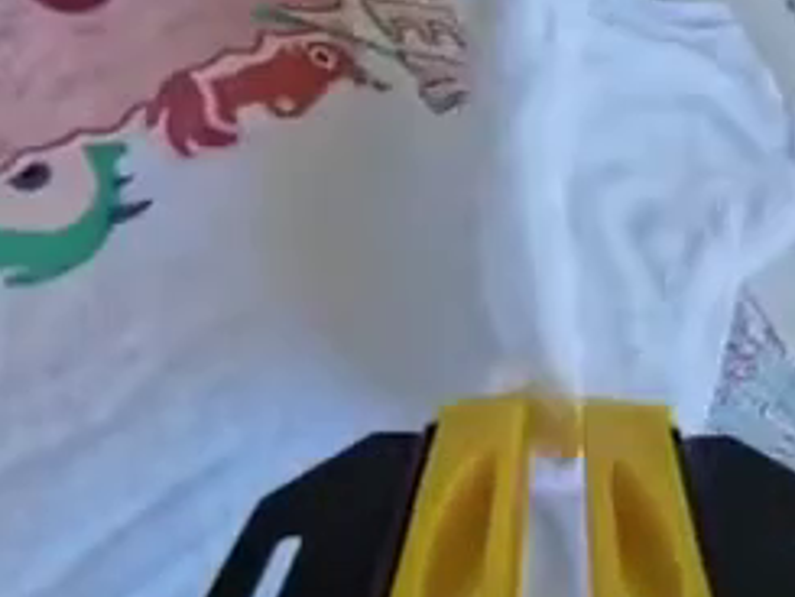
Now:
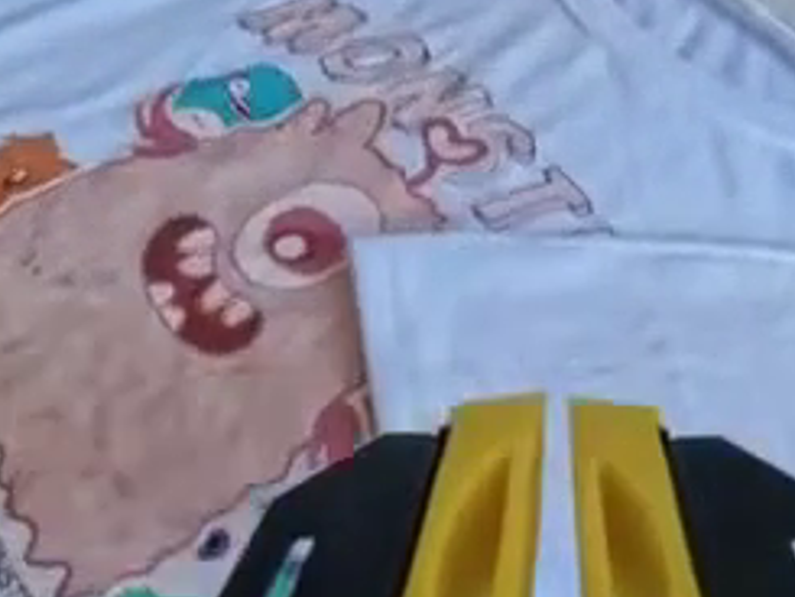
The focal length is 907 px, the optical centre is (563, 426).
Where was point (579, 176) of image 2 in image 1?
out of view
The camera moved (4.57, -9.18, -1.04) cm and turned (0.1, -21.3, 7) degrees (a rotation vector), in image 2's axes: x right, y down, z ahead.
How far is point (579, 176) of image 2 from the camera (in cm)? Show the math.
In image 1: out of view, so can't triangulate
Depth ≈ 37.8 cm
